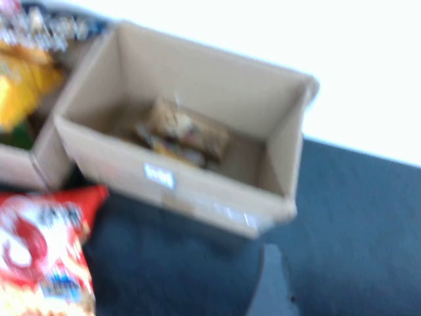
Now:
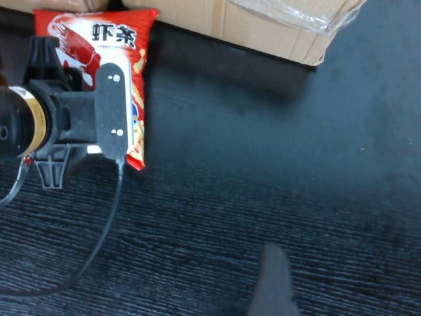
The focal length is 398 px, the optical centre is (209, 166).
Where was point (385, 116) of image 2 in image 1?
[312, 288]
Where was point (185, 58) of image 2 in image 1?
[136, 226]
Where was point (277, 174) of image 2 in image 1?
out of view
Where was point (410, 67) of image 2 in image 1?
[334, 240]
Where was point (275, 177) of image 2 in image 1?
out of view
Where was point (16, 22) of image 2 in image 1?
out of view
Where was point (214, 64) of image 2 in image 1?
[162, 233]
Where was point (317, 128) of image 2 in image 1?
[253, 298]
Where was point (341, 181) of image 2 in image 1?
out of view
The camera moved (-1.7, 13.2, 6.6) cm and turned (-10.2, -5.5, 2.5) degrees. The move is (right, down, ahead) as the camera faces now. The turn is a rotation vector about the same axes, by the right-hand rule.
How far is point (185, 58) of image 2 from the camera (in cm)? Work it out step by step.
Same point in image 1: (136, 226)
Lens distortion: small
Without the rotation = (136, 226) rotated by (10.2, 5.5, -2.5) degrees = (177, 157)
Shift in y = 157 − 58 = 99 px
Pixels from centre = 157 − 166 = -9 px
Depth = (focal length × move down − pixels from centre × move ahead) ÷ shift = (398 × 13.2 − (-9) × 6.6) ÷ 99 = (5253.6 − (-59.4)) ÷ 99 = 5313 ÷ 99 = 53.7 cm
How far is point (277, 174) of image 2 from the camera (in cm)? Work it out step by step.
Same point in image 1: out of view, so can't triangulate
Depth ≈ 51.3 cm
